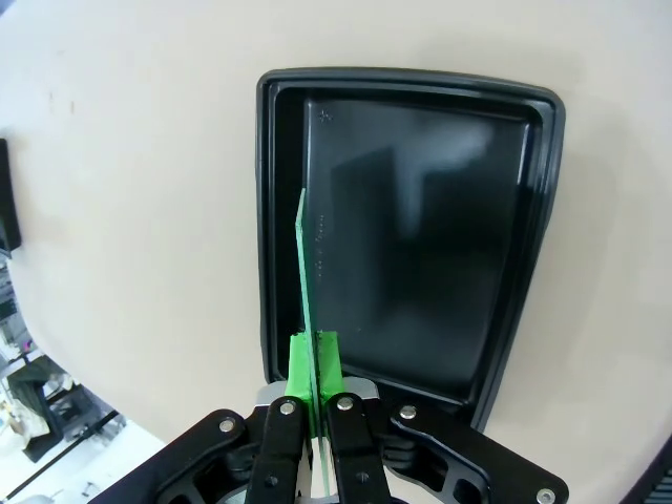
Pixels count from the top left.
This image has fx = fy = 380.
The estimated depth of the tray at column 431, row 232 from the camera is 7.4 inches.
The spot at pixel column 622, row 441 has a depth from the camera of 7.0 inches.
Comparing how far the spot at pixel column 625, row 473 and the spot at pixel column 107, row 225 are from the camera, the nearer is the spot at pixel column 625, row 473.
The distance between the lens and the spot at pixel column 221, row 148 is 8.9 inches.
